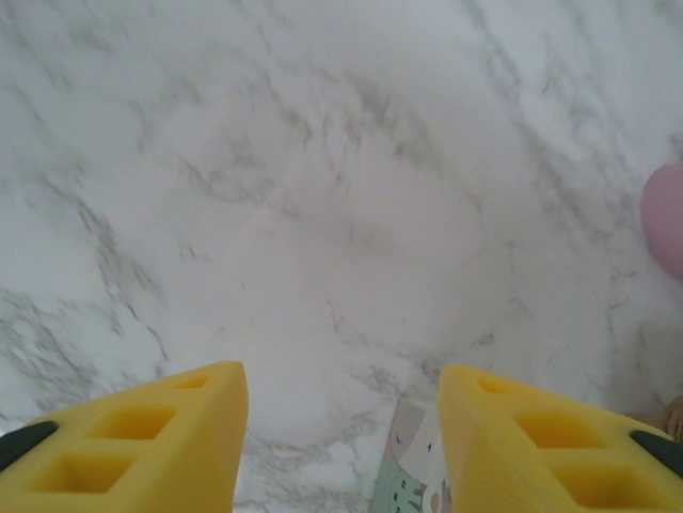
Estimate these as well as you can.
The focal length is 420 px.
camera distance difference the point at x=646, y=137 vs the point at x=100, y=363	15.5 cm
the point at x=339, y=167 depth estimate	26.4 cm
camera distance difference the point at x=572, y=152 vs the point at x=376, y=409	7.9 cm
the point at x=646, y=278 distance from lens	34.2 cm
